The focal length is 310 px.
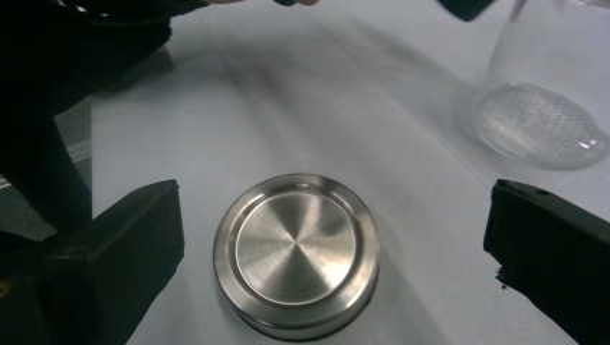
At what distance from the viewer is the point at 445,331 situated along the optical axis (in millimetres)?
125

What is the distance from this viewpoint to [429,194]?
16.5cm

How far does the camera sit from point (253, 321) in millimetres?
122

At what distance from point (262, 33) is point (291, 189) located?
18.5cm

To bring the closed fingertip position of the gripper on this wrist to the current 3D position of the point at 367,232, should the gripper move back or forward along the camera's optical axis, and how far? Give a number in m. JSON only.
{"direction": "forward", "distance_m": 0.024}

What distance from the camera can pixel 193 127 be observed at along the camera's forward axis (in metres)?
0.211

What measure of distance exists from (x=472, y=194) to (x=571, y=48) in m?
0.169

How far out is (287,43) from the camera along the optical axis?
0.873 ft

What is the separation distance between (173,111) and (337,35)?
0.494 feet

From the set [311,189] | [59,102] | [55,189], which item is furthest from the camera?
[55,189]

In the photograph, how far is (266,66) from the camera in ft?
0.812

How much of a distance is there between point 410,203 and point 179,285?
12.1 centimetres

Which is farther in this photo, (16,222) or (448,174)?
(16,222)

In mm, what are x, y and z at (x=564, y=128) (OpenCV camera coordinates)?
(156, -26, 185)

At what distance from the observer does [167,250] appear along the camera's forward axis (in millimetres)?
76

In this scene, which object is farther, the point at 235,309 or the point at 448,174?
the point at 448,174

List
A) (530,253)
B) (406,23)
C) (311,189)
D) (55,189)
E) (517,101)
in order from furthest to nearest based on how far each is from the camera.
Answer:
(55,189) > (406,23) > (517,101) > (311,189) > (530,253)

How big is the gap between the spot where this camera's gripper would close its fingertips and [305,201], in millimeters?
37

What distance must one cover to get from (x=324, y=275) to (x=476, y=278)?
0.069 metres

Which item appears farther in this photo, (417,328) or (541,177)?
(541,177)

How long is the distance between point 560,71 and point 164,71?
296 millimetres

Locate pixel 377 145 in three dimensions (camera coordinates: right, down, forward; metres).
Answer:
(0.044, -0.016, 0.188)

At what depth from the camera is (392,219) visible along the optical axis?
0.158 metres

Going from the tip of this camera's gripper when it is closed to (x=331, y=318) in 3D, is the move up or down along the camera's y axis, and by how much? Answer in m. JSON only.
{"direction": "down", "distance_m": 0.050}

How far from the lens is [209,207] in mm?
171

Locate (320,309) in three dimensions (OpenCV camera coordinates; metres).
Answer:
(0.006, 0.053, 0.119)

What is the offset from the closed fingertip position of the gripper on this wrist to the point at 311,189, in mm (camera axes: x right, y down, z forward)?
(-5, 2, 40)
